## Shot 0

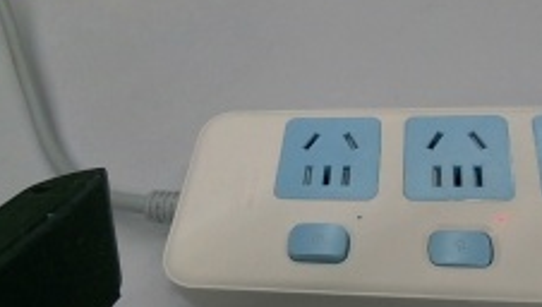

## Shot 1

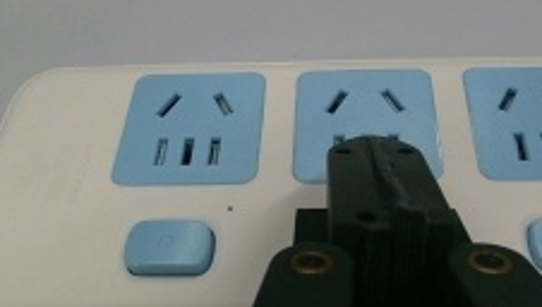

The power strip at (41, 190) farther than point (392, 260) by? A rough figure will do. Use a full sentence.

The range offset of the power strip at (41, 190) beyond point (392, 260) is 2 inches.

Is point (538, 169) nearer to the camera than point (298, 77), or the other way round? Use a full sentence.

Measured from the camera, the closer of point (298, 77) and point (538, 169) is point (538, 169).

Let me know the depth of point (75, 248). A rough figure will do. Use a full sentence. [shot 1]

The camera's distance to point (75, 248) comes out to 5 inches.

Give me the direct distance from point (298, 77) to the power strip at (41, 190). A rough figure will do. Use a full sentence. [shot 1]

A straight line from point (298, 77) to the power strip at (41, 190) would be 3 inches long.

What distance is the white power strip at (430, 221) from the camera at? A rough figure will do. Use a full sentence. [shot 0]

Along the camera's viewing axis, the white power strip at (430, 221) is 6 inches out.

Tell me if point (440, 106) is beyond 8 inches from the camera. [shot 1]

No

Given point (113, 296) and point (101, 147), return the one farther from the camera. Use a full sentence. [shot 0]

Depth comparison of point (113, 296) and point (101, 147): the farther is point (101, 147).

